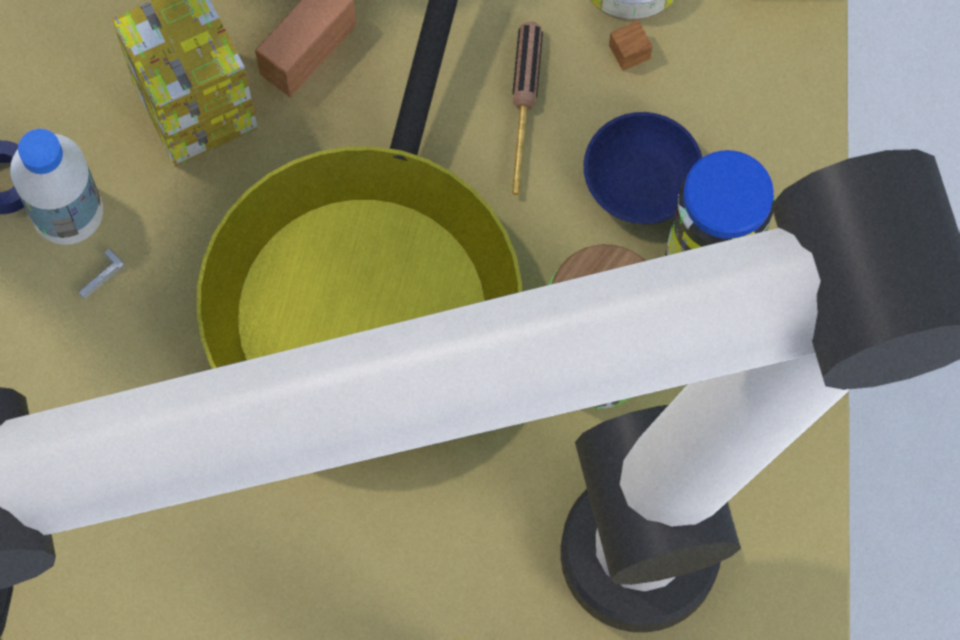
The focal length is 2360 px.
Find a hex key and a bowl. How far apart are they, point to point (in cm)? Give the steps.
Hex key: pixel (104, 275), depth ≈ 177.7 cm
Bowl: pixel (639, 166), depth ≈ 181.0 cm
Gap in the image plane ≈ 41.4 cm
Depth gap = 181.0 - 177.7 = 3.3 cm
Total distance = √(gap in the image plane² + depth gap²) = √(41.4² + 3.3²) = 41.5 cm
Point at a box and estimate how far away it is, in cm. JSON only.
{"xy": [186, 75], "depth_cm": 171.1}
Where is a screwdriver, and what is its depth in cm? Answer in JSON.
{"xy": [525, 85], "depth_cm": 181.6}
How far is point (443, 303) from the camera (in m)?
1.775
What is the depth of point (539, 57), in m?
1.832
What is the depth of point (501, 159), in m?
1.816
